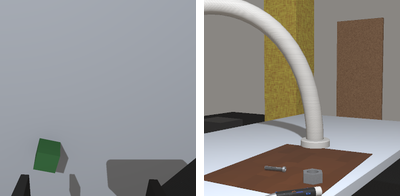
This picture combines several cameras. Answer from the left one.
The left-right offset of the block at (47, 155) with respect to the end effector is 1.2 inches left.
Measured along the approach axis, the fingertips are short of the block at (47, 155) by 2.3 inches.
